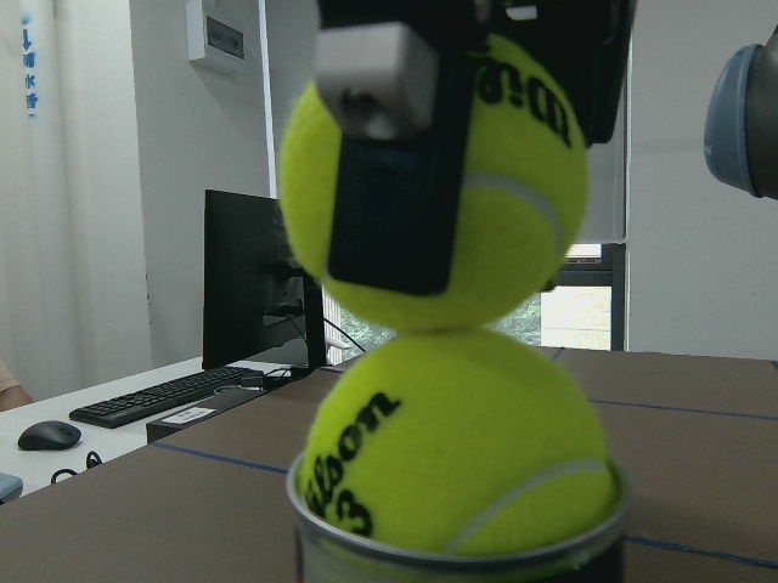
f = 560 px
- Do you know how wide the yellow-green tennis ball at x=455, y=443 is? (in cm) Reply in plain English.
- The real width of the yellow-green tennis ball at x=455, y=443 is roughly 5.3 centimeters.
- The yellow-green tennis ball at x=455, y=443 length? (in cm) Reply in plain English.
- The real-world length of the yellow-green tennis ball at x=455, y=443 comes to approximately 8.1 centimeters.
